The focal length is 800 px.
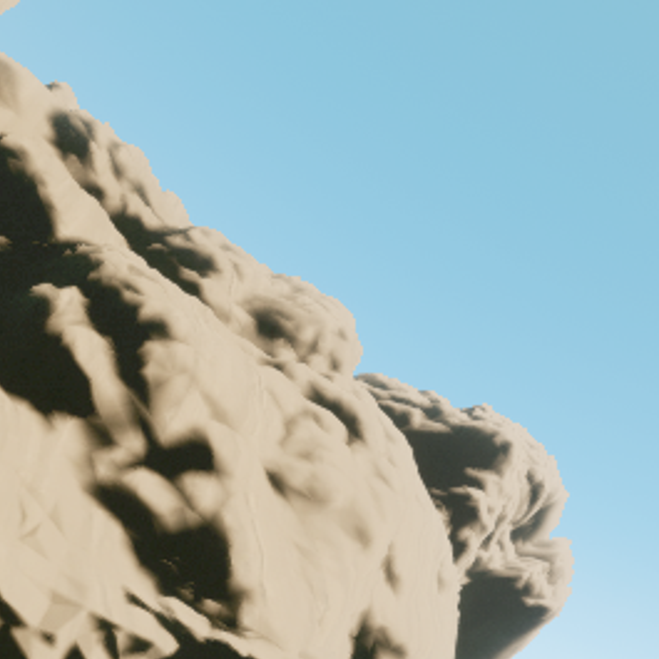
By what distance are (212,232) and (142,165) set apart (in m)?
5.41

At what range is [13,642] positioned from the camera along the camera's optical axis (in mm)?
17397

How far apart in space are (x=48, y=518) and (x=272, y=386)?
13.7 metres

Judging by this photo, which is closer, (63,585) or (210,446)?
(63,585)

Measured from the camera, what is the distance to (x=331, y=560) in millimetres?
25708

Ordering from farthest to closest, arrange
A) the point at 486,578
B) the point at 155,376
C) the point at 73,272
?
the point at 486,578 → the point at 73,272 → the point at 155,376

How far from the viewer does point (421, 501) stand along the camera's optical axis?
3454 cm

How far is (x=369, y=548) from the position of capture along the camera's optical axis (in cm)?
2754

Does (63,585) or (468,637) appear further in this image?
(468,637)

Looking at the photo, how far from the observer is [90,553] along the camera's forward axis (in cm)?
2106

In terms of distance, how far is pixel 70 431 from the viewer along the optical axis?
83.1 feet

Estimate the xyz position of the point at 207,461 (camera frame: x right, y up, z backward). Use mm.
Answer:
(-3858, -4558, -26945)

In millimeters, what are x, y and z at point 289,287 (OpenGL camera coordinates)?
(-1892, 1913, -47498)

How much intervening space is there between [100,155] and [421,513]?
26123 millimetres

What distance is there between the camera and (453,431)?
181 ft

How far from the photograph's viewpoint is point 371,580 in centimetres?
2891

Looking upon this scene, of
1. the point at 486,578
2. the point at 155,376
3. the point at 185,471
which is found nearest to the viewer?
the point at 185,471

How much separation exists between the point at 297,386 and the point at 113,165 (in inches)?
725

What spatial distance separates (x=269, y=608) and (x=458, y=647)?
141 ft

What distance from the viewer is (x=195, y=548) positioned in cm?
2340

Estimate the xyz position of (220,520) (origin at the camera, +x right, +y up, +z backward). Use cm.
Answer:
(-323, -599, -2450)

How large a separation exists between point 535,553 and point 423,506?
1324 inches

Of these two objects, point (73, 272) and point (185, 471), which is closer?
point (185, 471)
